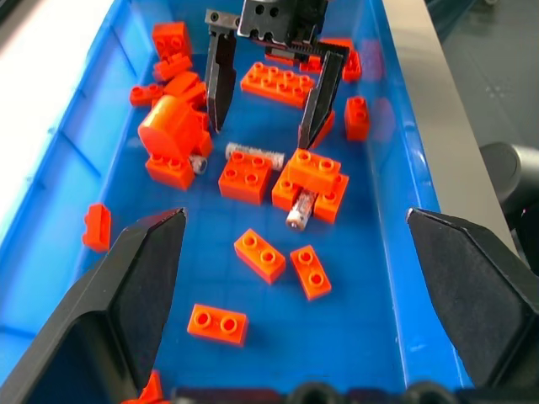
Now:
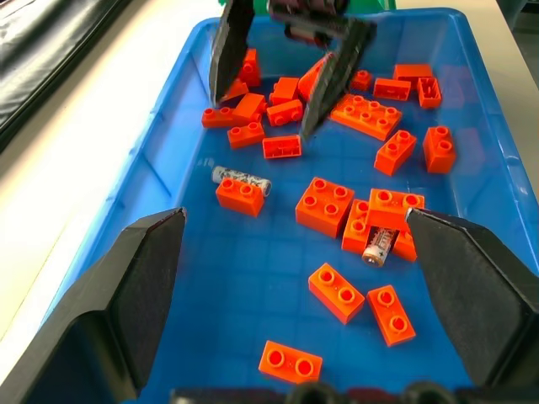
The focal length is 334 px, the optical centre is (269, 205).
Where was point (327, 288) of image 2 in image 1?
[250, 251]
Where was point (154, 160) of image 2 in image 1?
[76, 138]
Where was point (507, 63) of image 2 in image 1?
[423, 37]
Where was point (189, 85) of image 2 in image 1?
[112, 61]
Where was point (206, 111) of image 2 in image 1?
[134, 89]
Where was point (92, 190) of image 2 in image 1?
[15, 172]
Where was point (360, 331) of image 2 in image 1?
[283, 288]
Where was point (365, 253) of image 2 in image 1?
[288, 219]
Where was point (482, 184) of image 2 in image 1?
[388, 149]
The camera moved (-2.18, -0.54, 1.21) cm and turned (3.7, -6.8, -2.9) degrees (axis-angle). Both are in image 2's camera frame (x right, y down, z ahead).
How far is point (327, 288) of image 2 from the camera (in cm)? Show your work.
In image 1: (250, 251)
Lens distortion: small
Corrected for the turn = (250, 251) rotated by (-3.7, 6.8, 2.9) degrees = (287, 273)
Parallax in x = 287 - 327 = -40 px
Pixels from centre = 287 - 269 = 18 px
Depth = (focal length * move right - pixels from centre * move ahead) / parallax = (334 * (-2.18) - 18 * 1.21) / (-40) = (-728.12 - 21.78) / (-40) = -749.9 / (-40) = 18.7 cm
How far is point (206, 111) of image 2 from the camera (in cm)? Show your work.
In image 1: (134, 89)
Lens distortion: small
Corrected for the turn = (134, 89) rotated by (-3.7, 6.8, 2.9) degrees = (185, 111)
Parallax in x = 185 - 206 = -21 px
Pixels from centre = 185 - 269 = -84 px
Depth = (focal length * move right - pixels from centre * move ahead) / parallax = (334 * (-2.18) - (-84) * 1.21) / (-21) = (-728.12 - (-101.64)) / (-21) = -626.48 / (-21) = 29.8 cm
